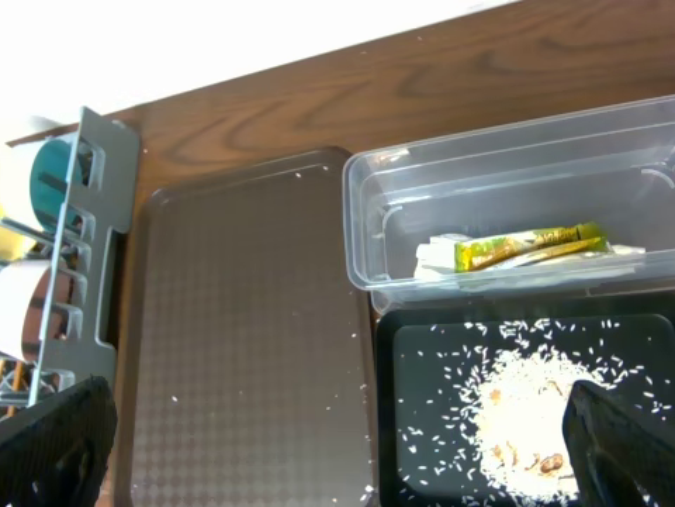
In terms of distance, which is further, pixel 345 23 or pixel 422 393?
pixel 345 23

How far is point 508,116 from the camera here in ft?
1.668

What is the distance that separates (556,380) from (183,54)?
0.586m

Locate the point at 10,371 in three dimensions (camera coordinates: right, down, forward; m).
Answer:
(-0.422, 0.152, 0.580)

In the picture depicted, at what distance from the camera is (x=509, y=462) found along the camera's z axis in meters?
0.395

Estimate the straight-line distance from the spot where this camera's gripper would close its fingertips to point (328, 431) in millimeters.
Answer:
382

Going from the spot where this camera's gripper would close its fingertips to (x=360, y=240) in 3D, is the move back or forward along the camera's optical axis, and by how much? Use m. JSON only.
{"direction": "forward", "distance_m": 0.327}

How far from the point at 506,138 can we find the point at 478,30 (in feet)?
0.726

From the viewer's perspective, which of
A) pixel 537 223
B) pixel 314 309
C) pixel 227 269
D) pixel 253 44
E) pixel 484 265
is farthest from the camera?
pixel 253 44

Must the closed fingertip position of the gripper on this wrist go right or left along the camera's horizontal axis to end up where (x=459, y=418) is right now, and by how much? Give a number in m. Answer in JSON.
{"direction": "right", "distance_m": 0.113}

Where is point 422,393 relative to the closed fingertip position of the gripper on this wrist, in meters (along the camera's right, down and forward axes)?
(0.082, 0.099, 0.342)

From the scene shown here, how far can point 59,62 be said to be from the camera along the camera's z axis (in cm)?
60.2

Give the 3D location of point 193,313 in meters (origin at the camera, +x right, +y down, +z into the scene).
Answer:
(-0.171, 0.071, 0.541)

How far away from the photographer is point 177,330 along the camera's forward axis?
539mm

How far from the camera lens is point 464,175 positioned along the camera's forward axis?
466 millimetres

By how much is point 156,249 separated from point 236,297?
0.141m

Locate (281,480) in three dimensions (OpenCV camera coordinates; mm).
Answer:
(-55, 223, 447)

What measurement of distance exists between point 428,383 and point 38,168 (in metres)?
0.500

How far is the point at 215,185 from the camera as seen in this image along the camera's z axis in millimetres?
592

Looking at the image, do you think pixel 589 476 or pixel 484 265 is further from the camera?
pixel 484 265

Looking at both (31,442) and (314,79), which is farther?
(314,79)

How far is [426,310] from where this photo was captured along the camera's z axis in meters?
0.460

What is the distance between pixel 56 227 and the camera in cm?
55.6

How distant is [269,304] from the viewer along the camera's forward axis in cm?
51.5

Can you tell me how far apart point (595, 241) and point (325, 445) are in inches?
12.37

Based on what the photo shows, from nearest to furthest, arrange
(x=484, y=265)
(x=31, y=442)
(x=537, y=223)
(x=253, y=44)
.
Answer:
(x=31, y=442)
(x=484, y=265)
(x=537, y=223)
(x=253, y=44)

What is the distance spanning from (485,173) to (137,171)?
0.474m
